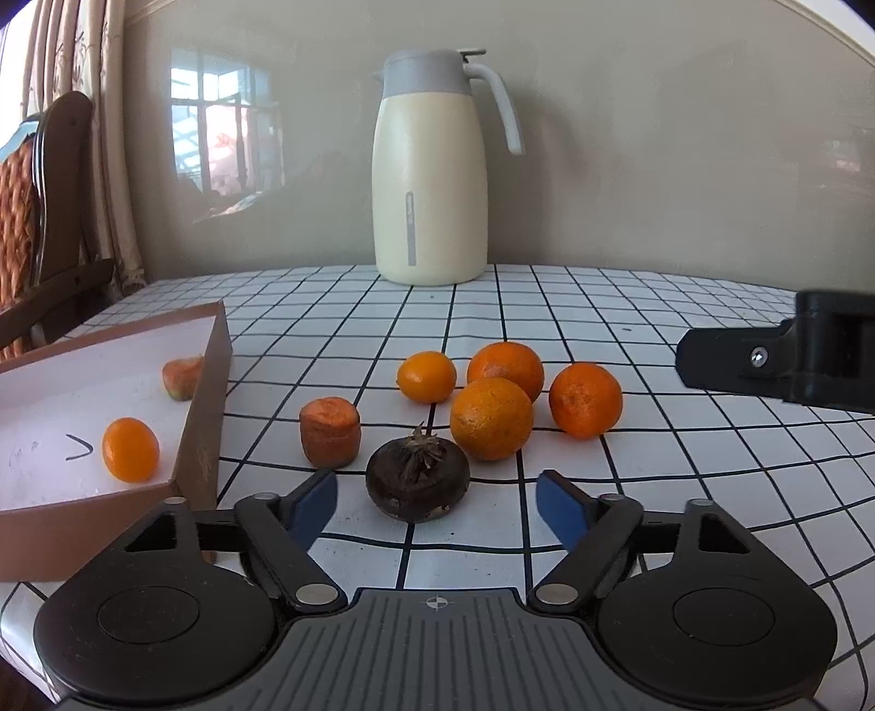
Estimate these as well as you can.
If the two objects were slid sideways until they lined up along the camera's line of sight, which would block the other from view, the jug or the dark fruit seen at (417, 475)? -> The dark fruit
If a background remover erased everything farther away than the nearer of the small orange fruit seen at (493, 413) and the jug, would the small orange fruit seen at (493, 413) be erased? -> No
With y growing downward, would a filter keeping objects whose y is smaller than the y of the jug keep the small orange fruit seen at (493, 413)? -> No
